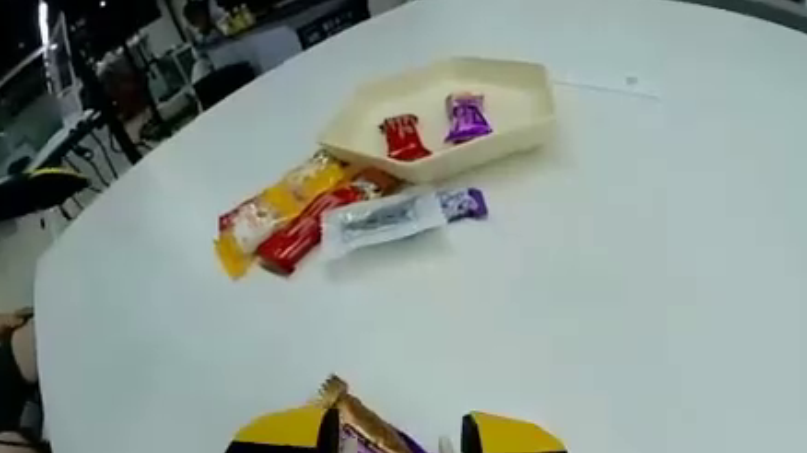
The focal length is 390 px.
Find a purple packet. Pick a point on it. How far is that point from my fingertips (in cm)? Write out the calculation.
Where the fingertips would meet: at (426, 394), depth ≈ 12.8 cm
Purple packet: at (465, 203), depth ≈ 24.6 cm
Ahead = object depth − fingertip depth = 24.6 − 12.8 = 11.8 cm
Right of the fingertips ≈ 3.4 cm
Down from the fingertips ≈ -7.6 cm
Distance = √(ahead² + right² + down²) = √(11.8² + 3.4² + (-7.6)²) = 14.4 cm
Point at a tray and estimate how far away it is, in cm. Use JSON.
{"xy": [369, 105], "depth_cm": 39.3}
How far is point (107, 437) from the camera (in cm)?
18.3
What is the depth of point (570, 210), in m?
0.226
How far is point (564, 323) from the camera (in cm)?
17.3
